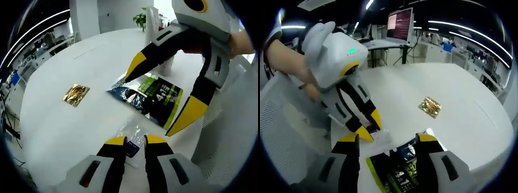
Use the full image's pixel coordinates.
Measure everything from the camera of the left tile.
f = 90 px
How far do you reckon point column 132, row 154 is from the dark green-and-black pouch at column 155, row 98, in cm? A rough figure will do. Somewhere around 12 centimetres.
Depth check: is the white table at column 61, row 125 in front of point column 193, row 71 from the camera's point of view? yes
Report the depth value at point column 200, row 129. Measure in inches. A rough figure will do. Its depth is about 5 inches.
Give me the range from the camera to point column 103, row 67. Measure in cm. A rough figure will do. 27 centimetres from the camera.
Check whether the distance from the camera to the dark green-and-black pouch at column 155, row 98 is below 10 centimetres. no
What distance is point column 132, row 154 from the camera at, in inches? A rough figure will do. Maybe 4 inches.
